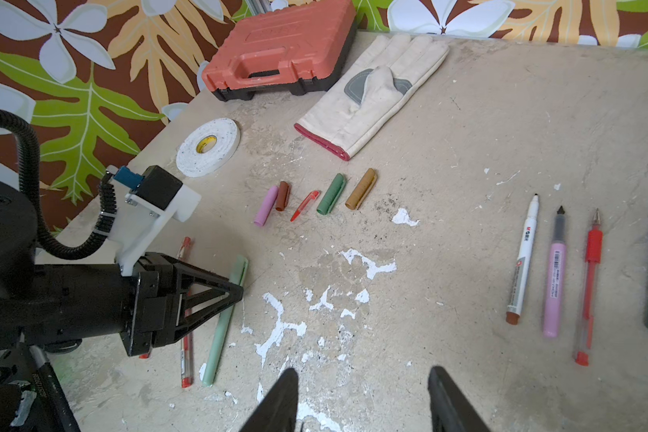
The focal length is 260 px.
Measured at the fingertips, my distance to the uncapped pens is 23.6 centimetres.
